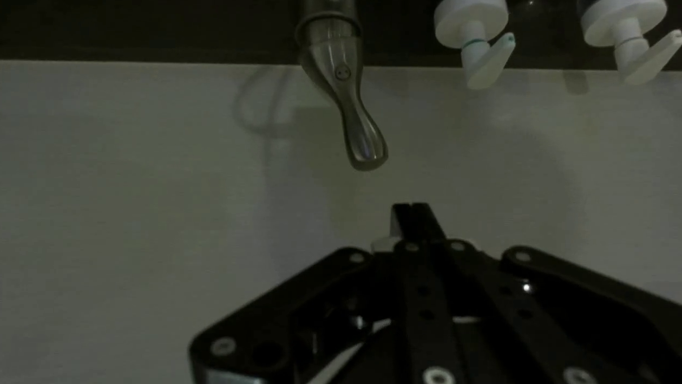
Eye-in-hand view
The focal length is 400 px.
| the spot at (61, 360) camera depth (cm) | 35.9 |
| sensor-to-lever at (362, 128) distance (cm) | 25.7 |
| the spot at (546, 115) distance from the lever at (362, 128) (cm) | 26.9 |
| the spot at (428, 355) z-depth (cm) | 7.4 |
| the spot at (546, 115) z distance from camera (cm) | 42.4 |
